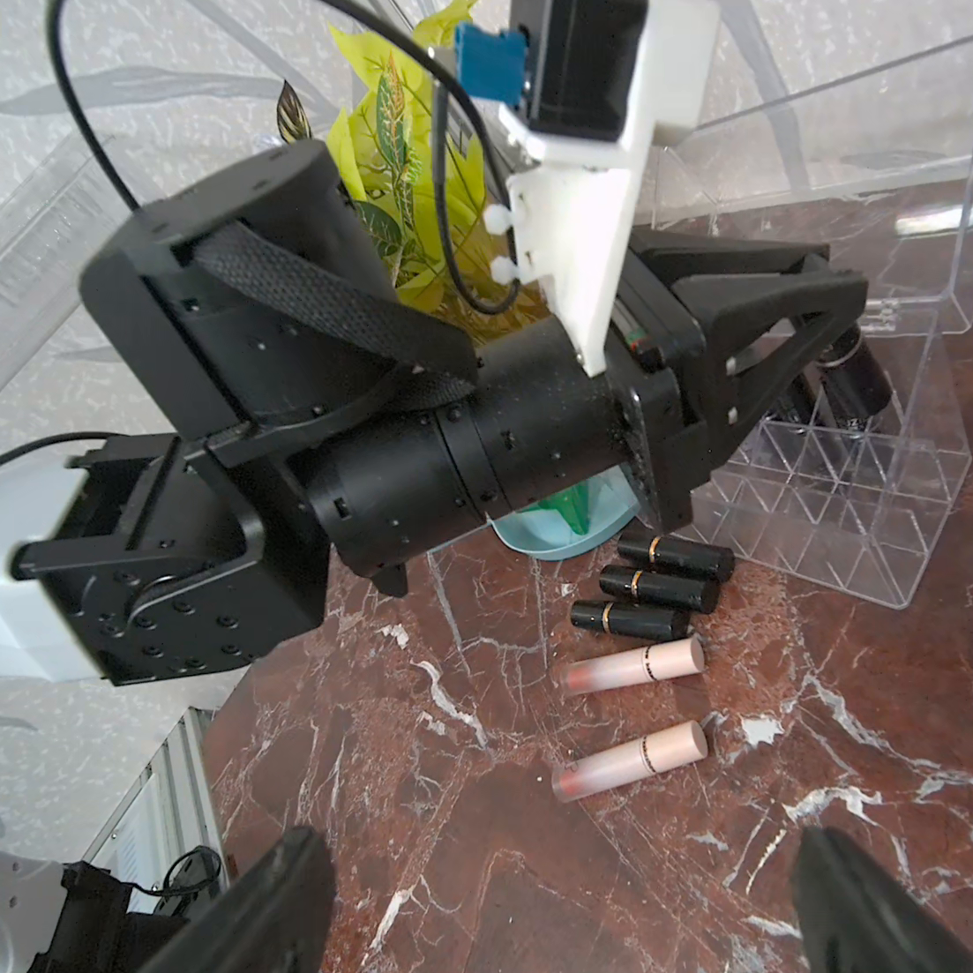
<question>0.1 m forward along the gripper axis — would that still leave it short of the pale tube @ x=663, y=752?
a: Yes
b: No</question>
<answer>a: Yes</answer>
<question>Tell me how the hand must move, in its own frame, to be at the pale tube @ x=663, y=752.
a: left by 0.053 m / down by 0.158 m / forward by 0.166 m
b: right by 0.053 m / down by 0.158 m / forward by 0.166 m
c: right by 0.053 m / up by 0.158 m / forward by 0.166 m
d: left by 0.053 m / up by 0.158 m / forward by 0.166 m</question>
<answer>b: right by 0.053 m / down by 0.158 m / forward by 0.166 m</answer>
